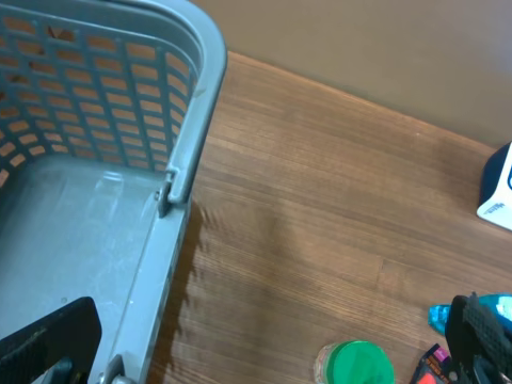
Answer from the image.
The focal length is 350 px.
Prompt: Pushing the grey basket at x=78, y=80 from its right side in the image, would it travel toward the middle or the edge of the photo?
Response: the edge

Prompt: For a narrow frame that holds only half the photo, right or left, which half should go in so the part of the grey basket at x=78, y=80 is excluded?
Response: right

